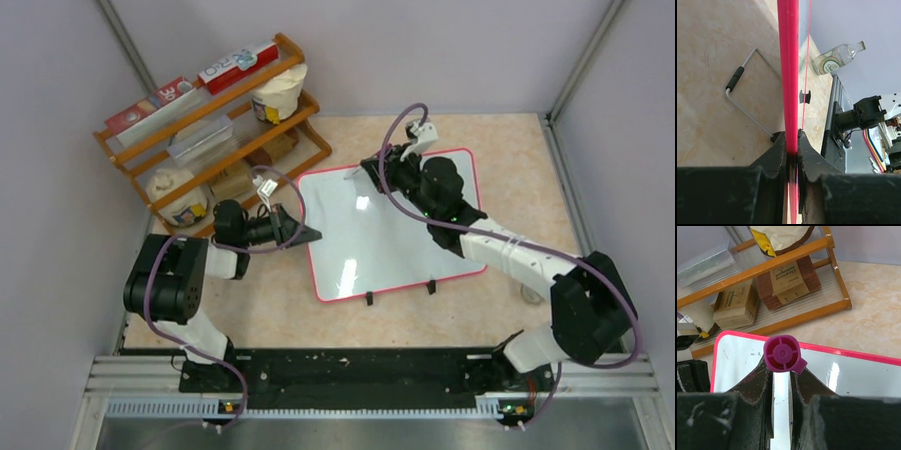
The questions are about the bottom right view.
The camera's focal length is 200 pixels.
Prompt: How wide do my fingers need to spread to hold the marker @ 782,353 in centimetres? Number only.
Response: 1.7

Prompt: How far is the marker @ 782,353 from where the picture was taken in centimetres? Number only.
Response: 9.5

